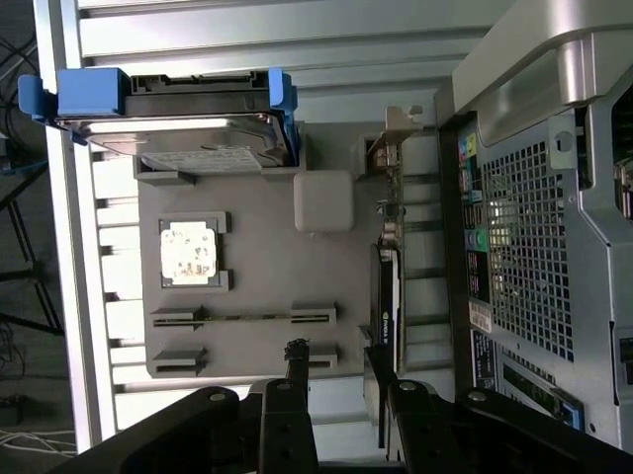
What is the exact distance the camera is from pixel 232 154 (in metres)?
0.234

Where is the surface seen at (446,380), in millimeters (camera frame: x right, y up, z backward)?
(112, -118, -330)

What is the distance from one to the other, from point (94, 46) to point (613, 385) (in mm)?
419

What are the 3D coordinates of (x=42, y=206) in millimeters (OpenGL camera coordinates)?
(-820, 105, -1155)

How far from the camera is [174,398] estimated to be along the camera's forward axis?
0.335 m

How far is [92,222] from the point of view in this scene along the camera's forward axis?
329 millimetres

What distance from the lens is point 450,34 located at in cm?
32.2

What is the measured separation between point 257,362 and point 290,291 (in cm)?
6.6

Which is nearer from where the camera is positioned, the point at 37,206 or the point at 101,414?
the point at 101,414

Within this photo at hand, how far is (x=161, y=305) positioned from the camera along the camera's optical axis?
32.1 cm

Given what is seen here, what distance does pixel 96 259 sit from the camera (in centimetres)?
33.0

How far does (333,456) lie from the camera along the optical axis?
331mm

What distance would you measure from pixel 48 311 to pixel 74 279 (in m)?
0.992

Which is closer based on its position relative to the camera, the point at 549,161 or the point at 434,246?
the point at 549,161

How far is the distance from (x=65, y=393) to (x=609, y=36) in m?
1.469

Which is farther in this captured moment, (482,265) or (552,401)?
(482,265)

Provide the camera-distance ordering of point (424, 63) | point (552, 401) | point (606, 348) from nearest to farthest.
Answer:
point (606, 348) < point (552, 401) < point (424, 63)

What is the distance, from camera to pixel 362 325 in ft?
1.060

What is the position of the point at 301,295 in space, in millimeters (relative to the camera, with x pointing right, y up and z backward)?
(-12, -45, -323)

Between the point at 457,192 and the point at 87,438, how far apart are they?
0.376 meters

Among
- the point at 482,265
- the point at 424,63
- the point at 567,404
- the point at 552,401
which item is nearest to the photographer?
the point at 567,404

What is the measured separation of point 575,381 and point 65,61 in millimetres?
429

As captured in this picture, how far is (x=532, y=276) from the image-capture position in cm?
22.0
